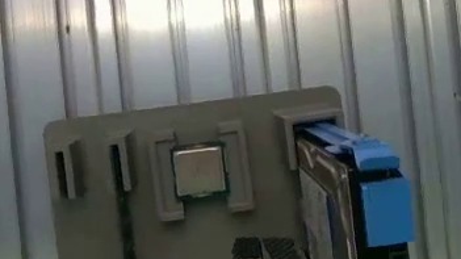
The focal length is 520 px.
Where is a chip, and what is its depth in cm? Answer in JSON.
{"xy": [198, 172], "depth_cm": 34.7}
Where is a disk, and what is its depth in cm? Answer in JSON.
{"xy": [356, 197], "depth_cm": 21.5}
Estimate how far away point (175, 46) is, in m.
0.376
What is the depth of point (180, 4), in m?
0.377
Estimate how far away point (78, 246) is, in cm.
35.4
